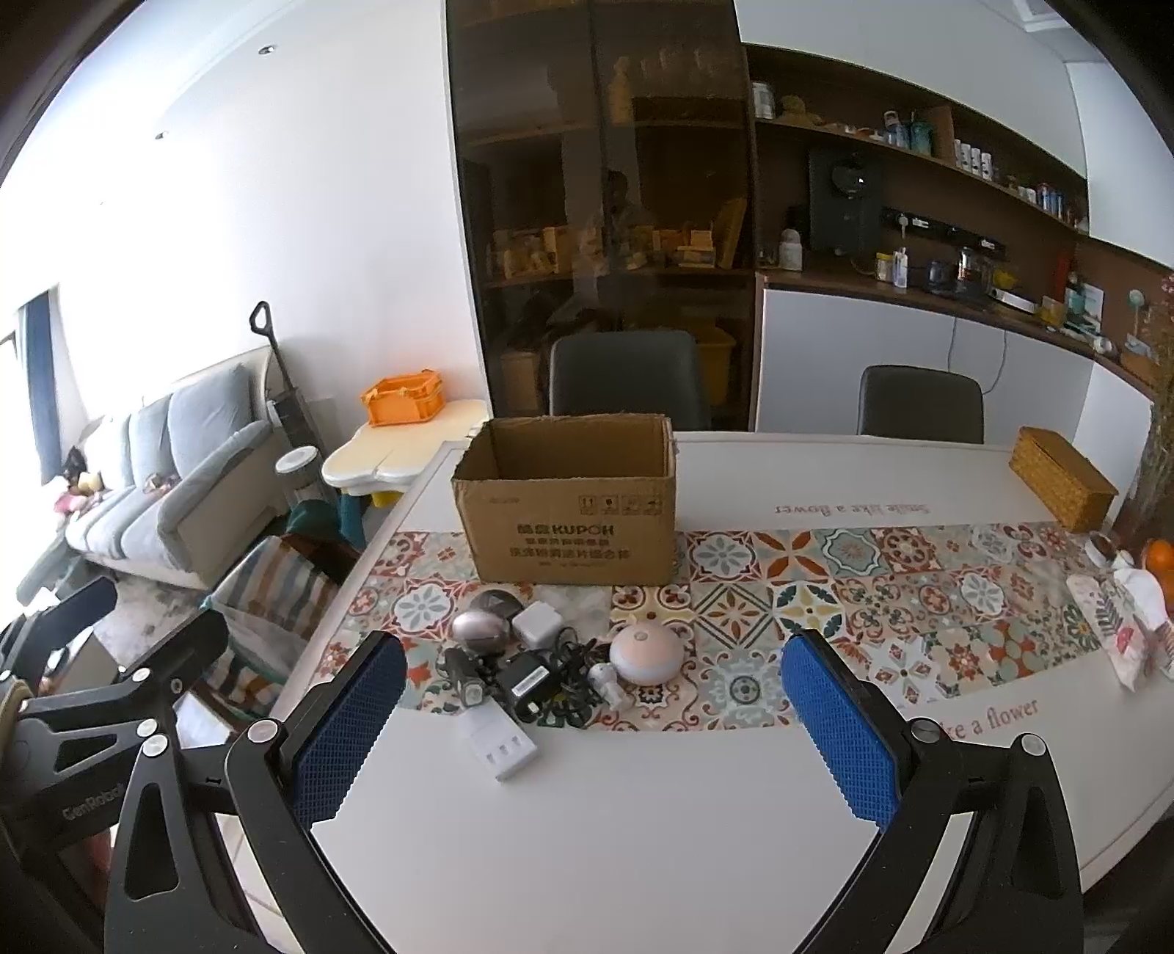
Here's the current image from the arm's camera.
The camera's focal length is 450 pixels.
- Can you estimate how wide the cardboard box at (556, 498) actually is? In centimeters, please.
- 22.3 cm
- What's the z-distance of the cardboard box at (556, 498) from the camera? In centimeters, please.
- 44.3 cm
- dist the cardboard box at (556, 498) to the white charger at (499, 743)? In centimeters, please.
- 23.7 cm
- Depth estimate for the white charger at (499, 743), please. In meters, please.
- 0.345 m
